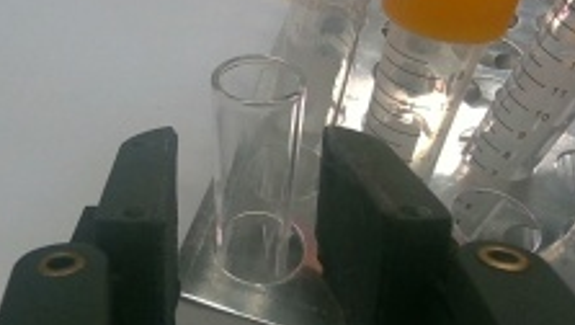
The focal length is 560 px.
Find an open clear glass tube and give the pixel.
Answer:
(256, 114)

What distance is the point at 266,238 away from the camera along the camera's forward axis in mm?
99

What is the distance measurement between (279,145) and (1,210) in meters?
0.157

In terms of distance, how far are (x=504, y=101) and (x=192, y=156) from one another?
5.22 inches

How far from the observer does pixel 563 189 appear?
0.140 meters

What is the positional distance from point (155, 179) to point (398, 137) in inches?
1.71

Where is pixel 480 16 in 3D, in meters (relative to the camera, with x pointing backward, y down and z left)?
(-0.092, -0.022, -0.029)

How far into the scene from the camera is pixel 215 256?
111 millimetres

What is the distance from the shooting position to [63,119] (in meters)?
0.235

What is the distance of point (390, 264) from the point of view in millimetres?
77

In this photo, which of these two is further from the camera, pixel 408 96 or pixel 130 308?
pixel 408 96

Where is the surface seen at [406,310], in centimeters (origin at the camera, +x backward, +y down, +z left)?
(-8.0, 2.1, -1.6)

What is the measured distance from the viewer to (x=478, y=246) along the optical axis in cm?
7.8

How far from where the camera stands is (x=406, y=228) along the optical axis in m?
0.076

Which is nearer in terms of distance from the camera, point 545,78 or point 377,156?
point 377,156

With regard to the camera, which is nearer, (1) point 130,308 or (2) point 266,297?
(1) point 130,308

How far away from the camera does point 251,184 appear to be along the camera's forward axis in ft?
0.278

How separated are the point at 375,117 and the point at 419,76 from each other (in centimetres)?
1.1
